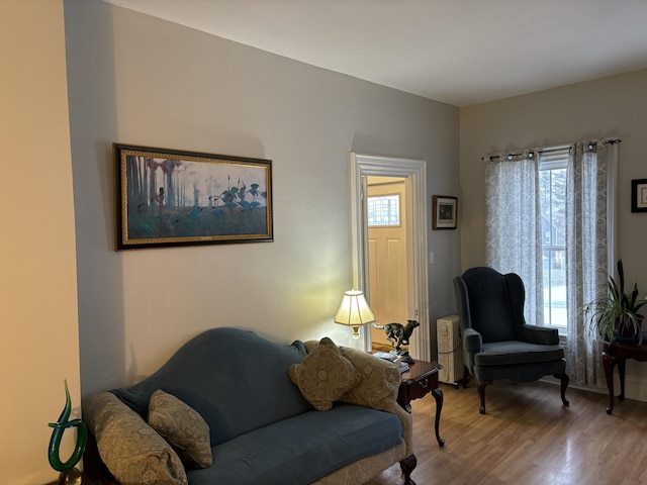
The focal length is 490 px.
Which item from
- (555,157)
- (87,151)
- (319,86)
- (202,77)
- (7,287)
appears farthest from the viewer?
(555,157)

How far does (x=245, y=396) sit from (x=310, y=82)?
2.20 meters

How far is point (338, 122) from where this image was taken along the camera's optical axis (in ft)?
12.2

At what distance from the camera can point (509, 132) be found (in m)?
4.66

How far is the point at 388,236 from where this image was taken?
557cm

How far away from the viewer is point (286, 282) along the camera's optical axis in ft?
11.0

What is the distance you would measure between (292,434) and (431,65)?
2.74 meters

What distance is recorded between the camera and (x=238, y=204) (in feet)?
10.1

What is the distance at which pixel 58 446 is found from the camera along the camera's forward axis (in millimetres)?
1942

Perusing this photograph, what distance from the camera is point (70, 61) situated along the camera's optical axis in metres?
2.38

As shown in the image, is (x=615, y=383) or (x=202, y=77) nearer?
(x=202, y=77)

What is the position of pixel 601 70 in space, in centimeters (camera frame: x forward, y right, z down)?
(388, 222, -138)

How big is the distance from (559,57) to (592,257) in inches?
65.9

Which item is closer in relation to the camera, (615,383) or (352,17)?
(352,17)

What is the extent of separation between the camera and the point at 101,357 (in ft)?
8.22

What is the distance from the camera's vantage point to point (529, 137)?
4.52m

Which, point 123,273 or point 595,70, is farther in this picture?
point 595,70

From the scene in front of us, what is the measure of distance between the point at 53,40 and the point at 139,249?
1072 millimetres

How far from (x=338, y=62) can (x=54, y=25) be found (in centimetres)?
192

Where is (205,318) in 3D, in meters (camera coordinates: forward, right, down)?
(2.93, -0.71, 0.46)

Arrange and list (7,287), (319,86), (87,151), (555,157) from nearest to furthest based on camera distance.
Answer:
(7,287) < (87,151) < (319,86) < (555,157)

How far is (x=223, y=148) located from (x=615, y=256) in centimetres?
329

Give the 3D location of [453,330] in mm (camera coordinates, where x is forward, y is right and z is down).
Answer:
(4438, 1188, 809)
